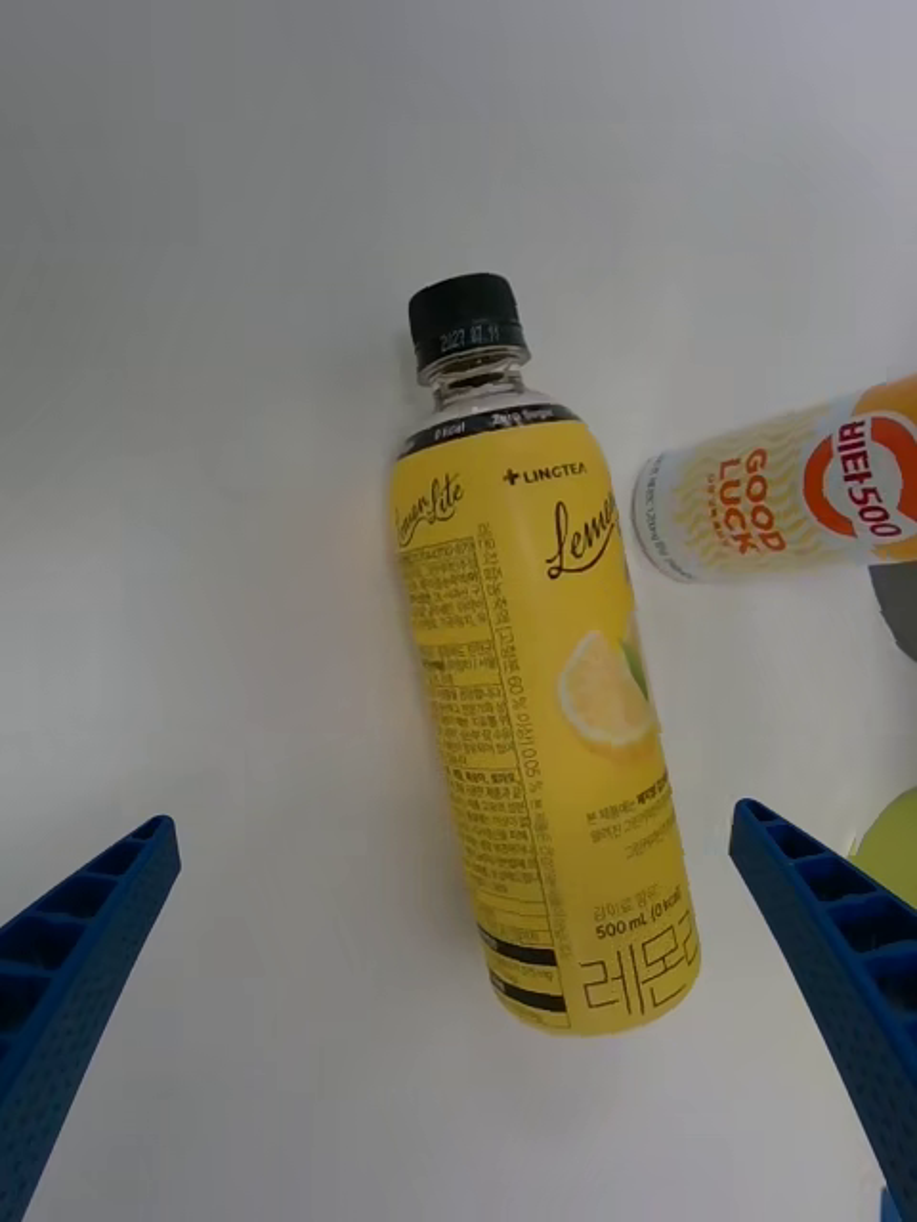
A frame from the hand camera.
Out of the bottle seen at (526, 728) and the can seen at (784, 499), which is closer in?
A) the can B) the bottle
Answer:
B
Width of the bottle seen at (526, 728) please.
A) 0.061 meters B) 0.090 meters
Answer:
A
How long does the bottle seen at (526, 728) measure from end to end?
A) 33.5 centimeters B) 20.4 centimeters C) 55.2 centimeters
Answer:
B
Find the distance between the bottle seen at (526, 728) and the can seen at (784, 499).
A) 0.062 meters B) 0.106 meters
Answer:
B
